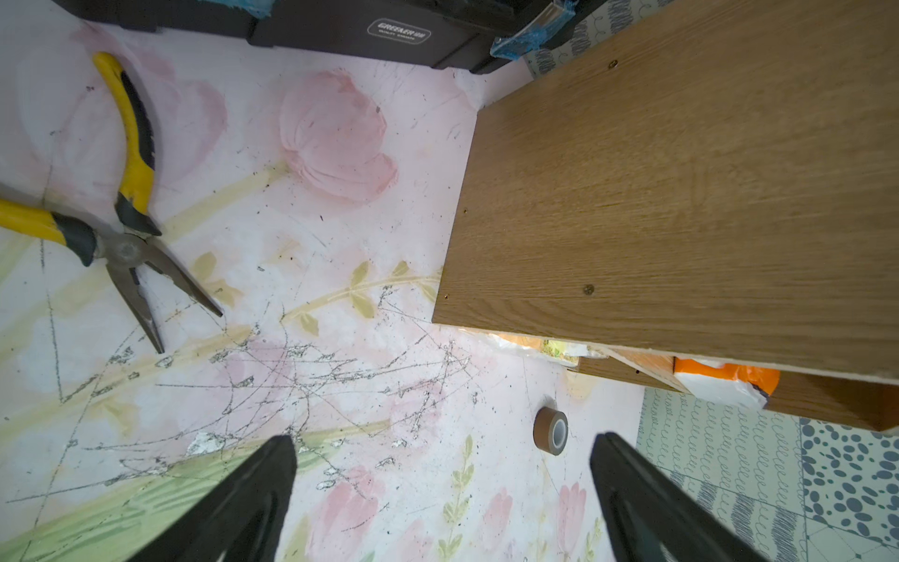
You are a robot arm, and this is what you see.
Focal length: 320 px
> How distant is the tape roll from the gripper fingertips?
41.5 cm
